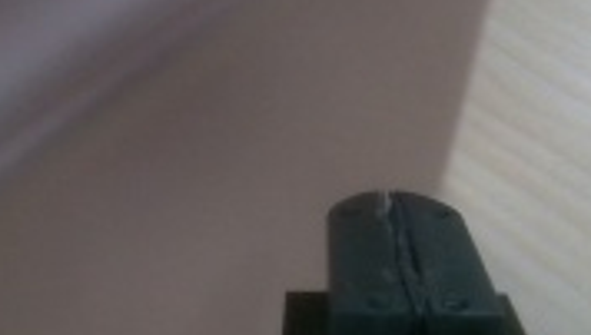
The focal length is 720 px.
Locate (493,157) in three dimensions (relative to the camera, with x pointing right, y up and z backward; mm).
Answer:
(61, 3, -220)

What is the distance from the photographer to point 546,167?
0.711 ft

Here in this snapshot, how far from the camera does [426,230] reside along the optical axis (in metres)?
0.10

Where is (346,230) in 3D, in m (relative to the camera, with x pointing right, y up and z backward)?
(0.007, -0.009, -0.101)

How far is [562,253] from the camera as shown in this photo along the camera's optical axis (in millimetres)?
199

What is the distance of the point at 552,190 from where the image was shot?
0.21 m

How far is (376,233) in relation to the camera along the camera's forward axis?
0.10 meters

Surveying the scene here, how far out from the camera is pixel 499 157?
220mm

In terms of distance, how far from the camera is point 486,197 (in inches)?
8.34

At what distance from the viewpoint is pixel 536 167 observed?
217 millimetres

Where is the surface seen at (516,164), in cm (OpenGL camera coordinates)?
(6.8, 0.1, -21.8)

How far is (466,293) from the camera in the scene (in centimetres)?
8.2
